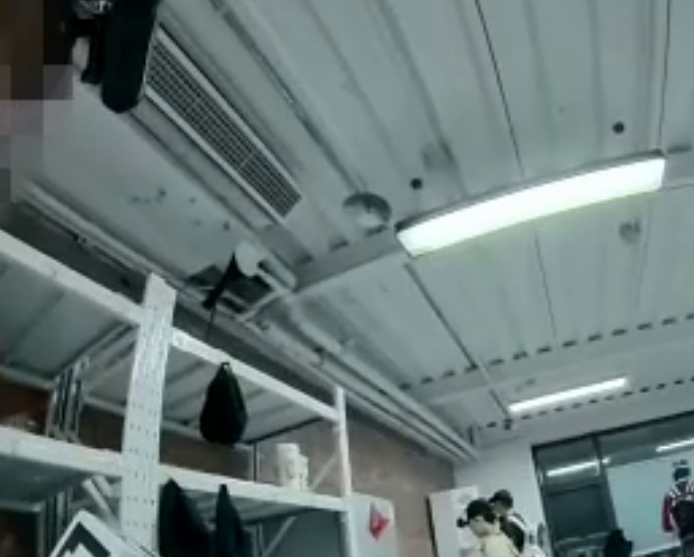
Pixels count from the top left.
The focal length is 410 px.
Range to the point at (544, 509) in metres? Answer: About 3.40 meters.
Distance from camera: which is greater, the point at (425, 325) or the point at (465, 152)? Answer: The point at (425, 325), it's more distant.
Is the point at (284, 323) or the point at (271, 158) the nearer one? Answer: The point at (271, 158), by the look of it.
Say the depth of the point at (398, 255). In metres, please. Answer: Depth: 2.20 meters.
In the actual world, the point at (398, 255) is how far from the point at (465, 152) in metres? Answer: Somewhere around 0.60 meters.
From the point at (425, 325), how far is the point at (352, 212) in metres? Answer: My estimate is 1.50 meters.
